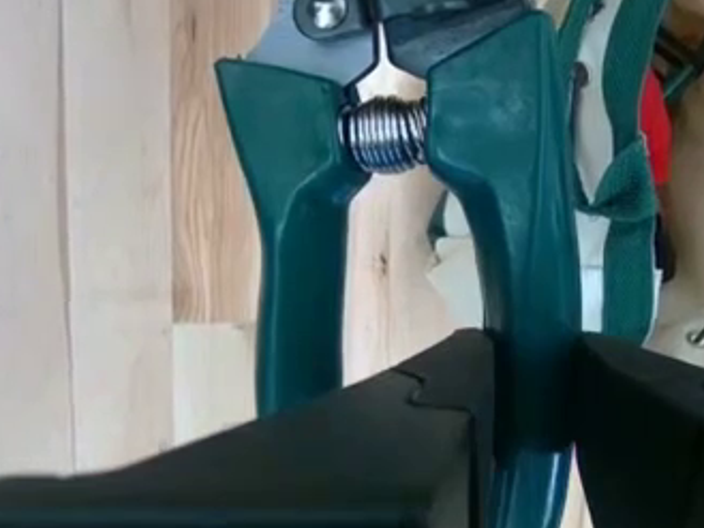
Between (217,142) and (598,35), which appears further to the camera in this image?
(217,142)

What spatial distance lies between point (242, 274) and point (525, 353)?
26.8 centimetres

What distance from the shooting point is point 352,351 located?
0.36m

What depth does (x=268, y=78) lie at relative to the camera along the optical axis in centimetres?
10.6

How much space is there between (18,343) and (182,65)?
0.14m

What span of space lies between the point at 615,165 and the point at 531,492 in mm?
163

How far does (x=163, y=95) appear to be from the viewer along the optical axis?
1.088ft

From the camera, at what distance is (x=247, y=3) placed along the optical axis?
33.1 cm

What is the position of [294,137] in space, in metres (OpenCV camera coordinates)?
(-0.008, -0.019, 0.105)

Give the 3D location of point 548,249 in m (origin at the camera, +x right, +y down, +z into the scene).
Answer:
(0.026, -0.002, 0.088)

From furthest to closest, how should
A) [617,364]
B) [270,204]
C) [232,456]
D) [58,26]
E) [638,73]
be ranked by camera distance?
[58,26]
[638,73]
[270,204]
[617,364]
[232,456]

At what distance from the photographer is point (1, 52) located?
32.0 cm

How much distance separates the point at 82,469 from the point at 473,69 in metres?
0.32

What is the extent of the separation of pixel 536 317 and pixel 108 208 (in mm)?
281

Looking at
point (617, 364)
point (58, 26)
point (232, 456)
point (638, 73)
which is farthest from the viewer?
point (58, 26)

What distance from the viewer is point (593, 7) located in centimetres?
23.9

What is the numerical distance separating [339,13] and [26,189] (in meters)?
0.27

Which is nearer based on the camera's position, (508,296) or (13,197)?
(508,296)

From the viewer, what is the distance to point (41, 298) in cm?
33.8

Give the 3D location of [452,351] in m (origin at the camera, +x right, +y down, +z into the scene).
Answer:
(0.013, 0.011, 0.087)

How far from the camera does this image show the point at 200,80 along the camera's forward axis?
0.33m

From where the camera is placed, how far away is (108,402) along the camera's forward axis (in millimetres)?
349

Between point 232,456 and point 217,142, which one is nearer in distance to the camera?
point 232,456
